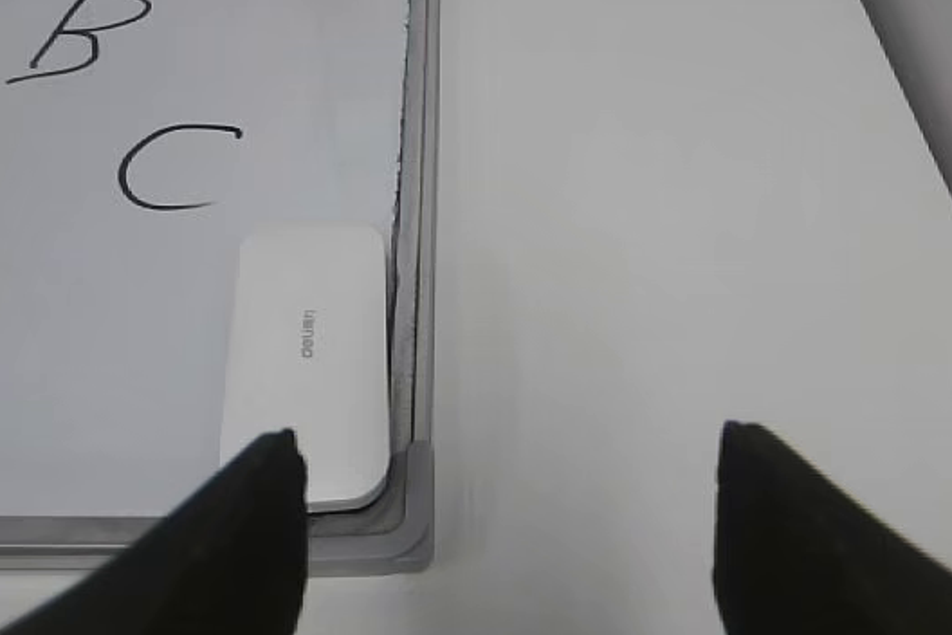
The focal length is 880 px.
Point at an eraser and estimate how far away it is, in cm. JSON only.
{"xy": [307, 365], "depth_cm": 33.2}
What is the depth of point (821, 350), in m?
0.387
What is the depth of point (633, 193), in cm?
43.9
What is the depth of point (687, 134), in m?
0.469
